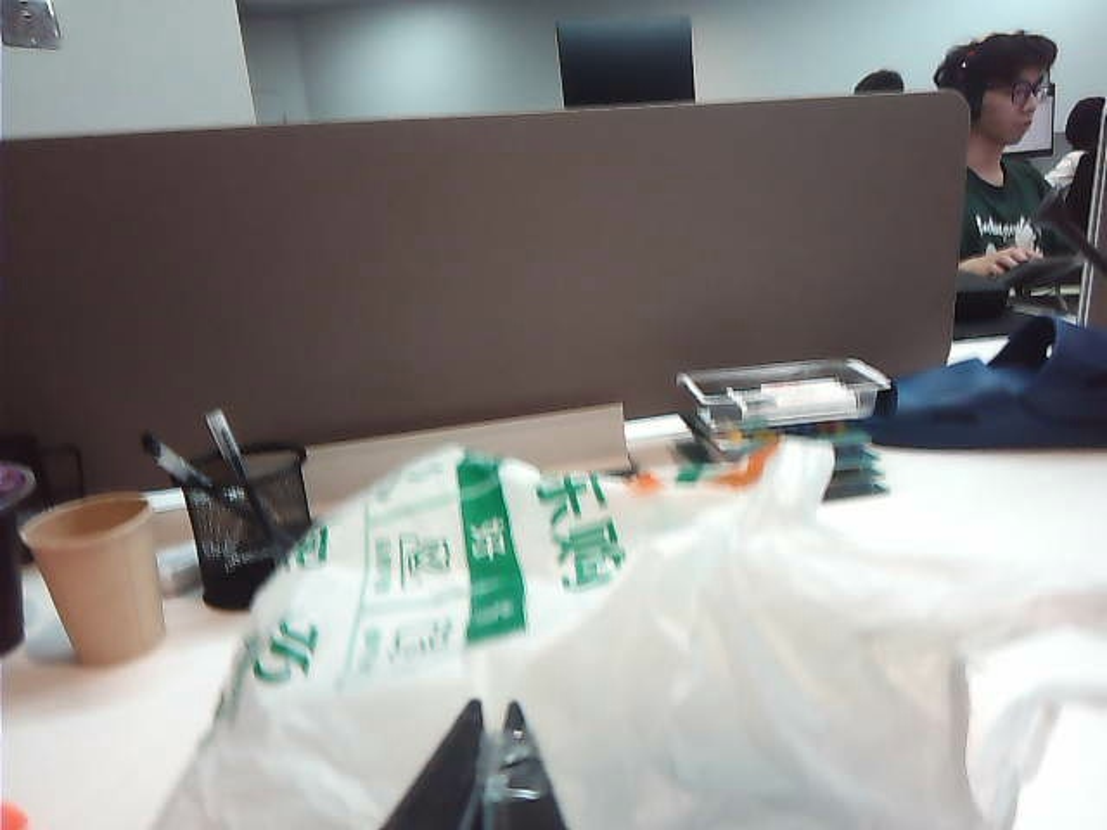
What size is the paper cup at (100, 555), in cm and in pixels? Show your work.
Actual size ≈ 10.9 cm
Endpoints: (76, 502), (145, 651)
Apparent size = sqrt((145 - 76)^2 + (651 - 502)^2) = 164 px
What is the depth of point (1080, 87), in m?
4.821
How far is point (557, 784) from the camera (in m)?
0.240
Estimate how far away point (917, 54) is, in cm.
481.1
